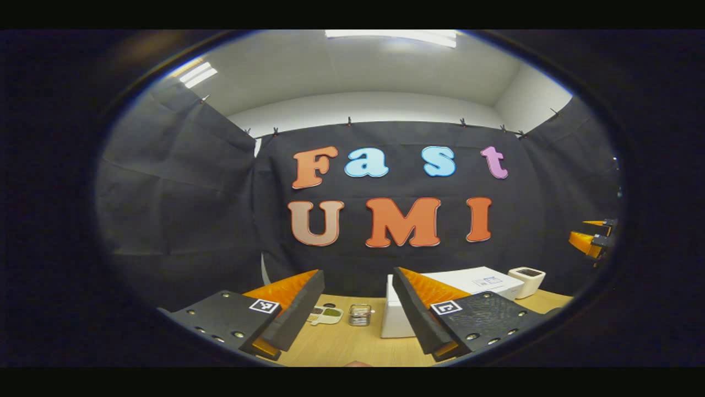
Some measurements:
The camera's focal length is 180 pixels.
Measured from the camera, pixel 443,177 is 0.692 meters away.
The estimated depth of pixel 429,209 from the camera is 0.675 meters.
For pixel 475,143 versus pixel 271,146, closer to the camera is pixel 475,143.
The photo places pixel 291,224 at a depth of 0.807 meters.
